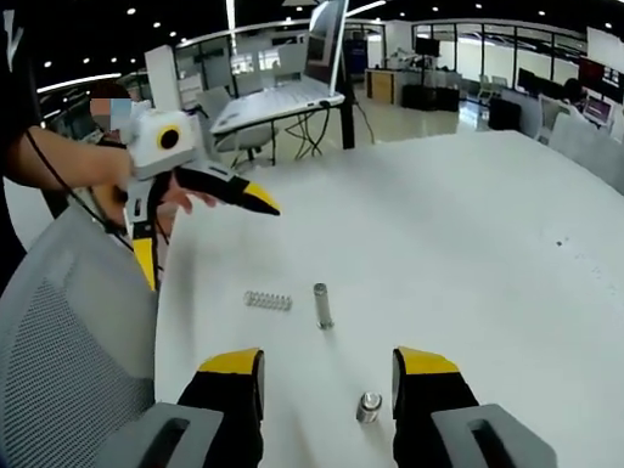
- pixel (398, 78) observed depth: 411.5 centimeters
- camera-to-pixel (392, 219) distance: 37.5 centimeters
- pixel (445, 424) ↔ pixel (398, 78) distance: 533.2 centimeters
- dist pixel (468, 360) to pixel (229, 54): 580.7 centimeters
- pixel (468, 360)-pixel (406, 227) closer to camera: pixel (468, 360)
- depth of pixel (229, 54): 415.6 centimeters
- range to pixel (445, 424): 4.7 centimeters
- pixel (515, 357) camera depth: 17.3 centimeters
